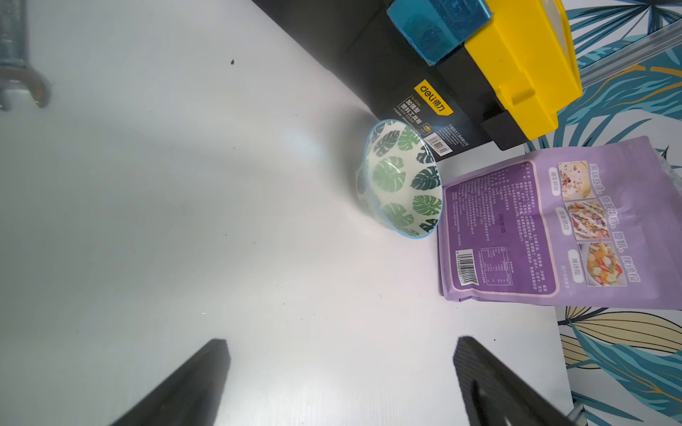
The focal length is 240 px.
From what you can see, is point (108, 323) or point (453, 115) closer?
point (108, 323)

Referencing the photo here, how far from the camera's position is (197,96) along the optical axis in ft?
0.650

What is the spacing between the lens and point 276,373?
19.2 cm

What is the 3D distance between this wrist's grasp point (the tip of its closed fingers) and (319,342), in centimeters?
13.9

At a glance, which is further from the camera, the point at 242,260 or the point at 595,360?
the point at 595,360

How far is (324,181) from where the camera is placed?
256mm

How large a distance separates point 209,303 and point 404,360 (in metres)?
0.219

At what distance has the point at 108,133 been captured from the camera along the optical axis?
0.525 feet

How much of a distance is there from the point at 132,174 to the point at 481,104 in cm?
32.2

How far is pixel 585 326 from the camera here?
57.2cm

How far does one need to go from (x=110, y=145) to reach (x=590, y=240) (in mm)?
428

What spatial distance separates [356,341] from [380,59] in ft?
0.907

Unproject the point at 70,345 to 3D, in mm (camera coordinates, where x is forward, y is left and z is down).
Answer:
(133, 151, 70)

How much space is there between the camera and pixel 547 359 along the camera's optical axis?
0.504 metres

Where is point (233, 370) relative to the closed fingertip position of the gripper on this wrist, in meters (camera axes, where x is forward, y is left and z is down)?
(0.080, 0.079, 0.059)

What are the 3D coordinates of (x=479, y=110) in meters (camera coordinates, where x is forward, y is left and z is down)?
(0.266, -0.155, -0.105)

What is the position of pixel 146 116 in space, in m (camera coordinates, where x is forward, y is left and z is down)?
(0.175, 0.143, -0.065)

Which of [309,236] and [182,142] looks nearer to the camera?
[182,142]

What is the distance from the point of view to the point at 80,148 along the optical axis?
0.151 m

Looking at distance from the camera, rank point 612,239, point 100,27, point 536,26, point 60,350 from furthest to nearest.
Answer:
point 612,239 > point 536,26 > point 100,27 > point 60,350

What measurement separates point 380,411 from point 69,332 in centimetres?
25.4

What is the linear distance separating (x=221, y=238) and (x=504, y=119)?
0.302 m

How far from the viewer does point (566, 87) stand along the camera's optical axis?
228mm

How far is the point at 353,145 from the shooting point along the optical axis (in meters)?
0.292

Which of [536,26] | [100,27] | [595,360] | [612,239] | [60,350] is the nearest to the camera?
[60,350]

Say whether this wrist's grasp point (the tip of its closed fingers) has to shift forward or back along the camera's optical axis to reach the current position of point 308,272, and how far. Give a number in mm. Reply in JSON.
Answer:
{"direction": "forward", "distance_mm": 130}

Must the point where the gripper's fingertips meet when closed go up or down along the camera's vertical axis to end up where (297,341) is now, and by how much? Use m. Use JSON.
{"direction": "down", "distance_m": 0.054}
